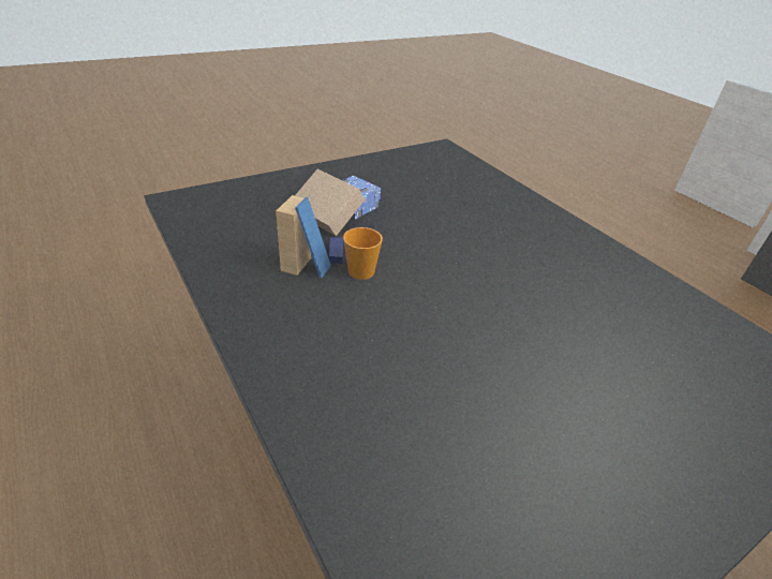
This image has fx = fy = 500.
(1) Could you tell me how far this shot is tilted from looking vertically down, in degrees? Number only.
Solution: 51
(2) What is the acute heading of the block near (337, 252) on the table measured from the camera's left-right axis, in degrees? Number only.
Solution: 87
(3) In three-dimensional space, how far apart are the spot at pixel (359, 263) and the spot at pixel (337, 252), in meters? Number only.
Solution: 0.10
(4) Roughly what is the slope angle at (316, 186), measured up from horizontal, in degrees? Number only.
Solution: 31
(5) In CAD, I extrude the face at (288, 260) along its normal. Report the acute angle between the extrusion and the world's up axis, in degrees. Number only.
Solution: 90
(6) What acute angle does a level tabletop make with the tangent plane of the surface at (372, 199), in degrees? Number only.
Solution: 90
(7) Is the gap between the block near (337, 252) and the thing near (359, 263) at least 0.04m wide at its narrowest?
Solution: No.
